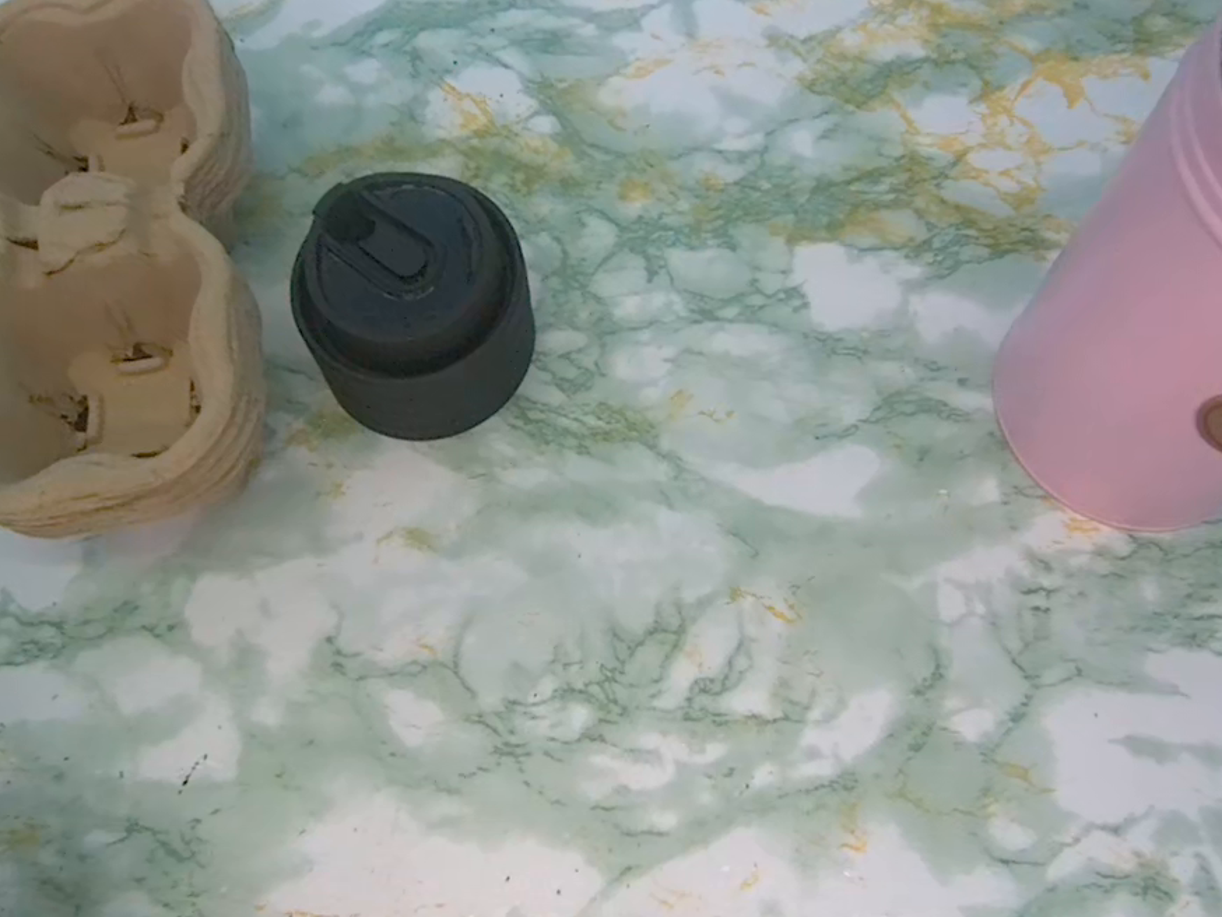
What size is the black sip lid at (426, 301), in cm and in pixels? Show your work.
Physical span ≈ 8.6 cm
Edges: (296, 324), (527, 285)
Apparent span = √((527 − 296)² + (324 − 285)²) = 234 px
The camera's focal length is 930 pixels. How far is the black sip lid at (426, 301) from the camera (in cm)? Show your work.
Depth = focal length × physical span / apparent span = 930 × 8.6 / 234 = 34.2 cm
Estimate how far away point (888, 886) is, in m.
0.318
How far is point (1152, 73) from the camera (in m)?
0.438
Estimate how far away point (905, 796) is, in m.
0.327
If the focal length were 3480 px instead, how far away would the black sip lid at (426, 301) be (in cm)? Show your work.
Depth = focal length × physical span / apparent span = 3480 × 8.6 / 234 = 127.9 cm
